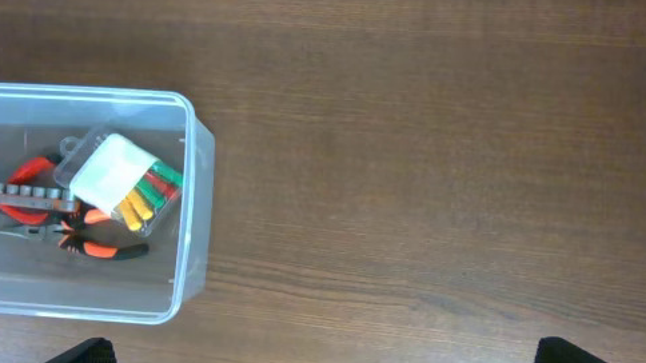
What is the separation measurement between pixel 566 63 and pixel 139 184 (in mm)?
435

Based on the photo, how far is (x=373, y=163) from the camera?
17.16 inches

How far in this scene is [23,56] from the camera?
47.1 centimetres

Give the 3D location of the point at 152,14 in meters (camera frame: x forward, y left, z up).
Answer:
(0.468, 0.182, 0.179)

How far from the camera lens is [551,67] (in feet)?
1.43

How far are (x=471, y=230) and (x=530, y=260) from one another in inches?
2.48

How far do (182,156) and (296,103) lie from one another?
5.09 inches

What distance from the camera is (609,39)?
43.7cm

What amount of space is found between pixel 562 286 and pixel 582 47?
0.780 feet

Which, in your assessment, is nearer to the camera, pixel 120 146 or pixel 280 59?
pixel 120 146

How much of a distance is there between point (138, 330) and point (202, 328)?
0.07 m

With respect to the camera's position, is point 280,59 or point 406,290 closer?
point 406,290

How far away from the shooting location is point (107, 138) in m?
0.43

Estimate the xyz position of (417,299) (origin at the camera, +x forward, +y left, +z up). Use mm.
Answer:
(418, -92, -115)

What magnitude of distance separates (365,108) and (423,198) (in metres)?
0.11

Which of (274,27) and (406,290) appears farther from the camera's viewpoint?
(274,27)

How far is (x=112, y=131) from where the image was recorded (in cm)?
44.7

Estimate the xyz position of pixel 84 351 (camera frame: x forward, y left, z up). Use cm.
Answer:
(8.2, 4.7, -3.3)

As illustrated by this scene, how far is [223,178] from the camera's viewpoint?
17.44 inches

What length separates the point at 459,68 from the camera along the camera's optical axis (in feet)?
1.45

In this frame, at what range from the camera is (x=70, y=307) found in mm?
351
